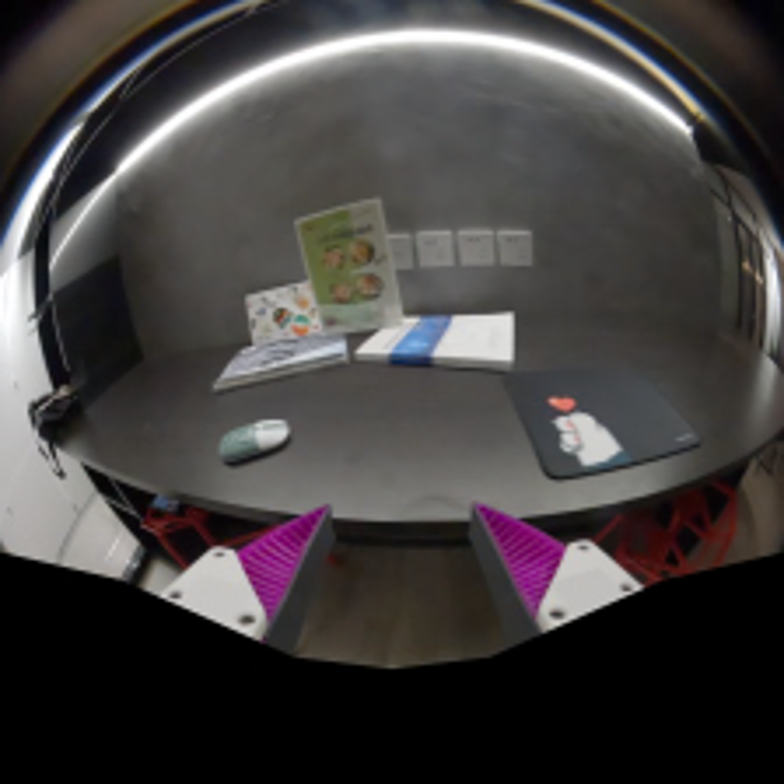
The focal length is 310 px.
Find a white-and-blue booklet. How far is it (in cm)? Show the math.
Location: (449, 341)
Edges: (369, 341), (512, 341)
Size in pixels = 512 − 369 = 143 px
Real size ≈ 29.4 cm
Depth = focal length × real size ÷ size in pixels = 310 × 29.4 ÷ 143 = 63.7 cm
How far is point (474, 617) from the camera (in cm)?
91.5
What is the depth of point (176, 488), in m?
0.328
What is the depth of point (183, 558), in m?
0.645
